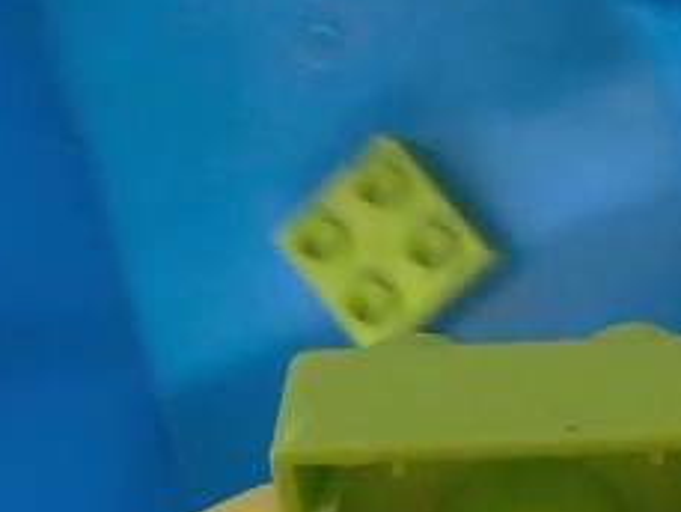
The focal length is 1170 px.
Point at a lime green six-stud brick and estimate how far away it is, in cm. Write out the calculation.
Location: (382, 248)
Opposite edges: (328, 183), (439, 314)
Size in pixels = sqrt((439 - 328)^2 + (314 - 183)^2) = 172 px
Physical size: about 3.4 cm
Distance from the camera = focal length * physical size / size in pixels = 1170 * 3.4 / 172 = 23.1 cm
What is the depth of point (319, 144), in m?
0.25
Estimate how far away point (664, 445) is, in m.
0.06
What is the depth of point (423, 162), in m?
0.25
